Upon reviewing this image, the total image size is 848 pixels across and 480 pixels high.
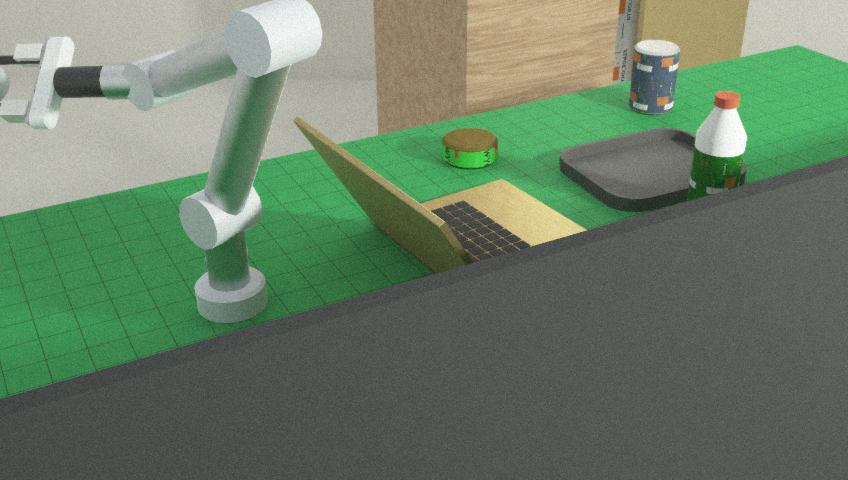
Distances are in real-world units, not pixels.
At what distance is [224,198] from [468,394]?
0.359 metres

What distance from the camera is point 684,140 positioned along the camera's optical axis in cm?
151.3

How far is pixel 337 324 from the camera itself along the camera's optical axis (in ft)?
2.397

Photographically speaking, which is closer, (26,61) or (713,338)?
(713,338)

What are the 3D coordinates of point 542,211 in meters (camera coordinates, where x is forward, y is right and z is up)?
(1.301, 0.160, 0.038)

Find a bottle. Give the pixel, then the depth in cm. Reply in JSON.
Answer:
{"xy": [718, 149], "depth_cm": 122.3}

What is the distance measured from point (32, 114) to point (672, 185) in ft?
2.872

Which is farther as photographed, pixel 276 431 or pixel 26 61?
pixel 26 61

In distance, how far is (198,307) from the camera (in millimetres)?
1106

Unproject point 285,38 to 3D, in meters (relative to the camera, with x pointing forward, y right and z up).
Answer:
(0.872, -0.125, 0.182)

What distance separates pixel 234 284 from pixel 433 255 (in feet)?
0.745

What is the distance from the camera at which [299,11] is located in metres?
0.888

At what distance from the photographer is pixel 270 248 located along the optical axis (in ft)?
4.084

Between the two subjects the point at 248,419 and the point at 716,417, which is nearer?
the point at 248,419

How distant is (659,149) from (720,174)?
26.3 cm

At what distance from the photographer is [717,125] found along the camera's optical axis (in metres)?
1.221

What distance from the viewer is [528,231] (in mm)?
1253

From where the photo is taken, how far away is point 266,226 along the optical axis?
1.297 metres
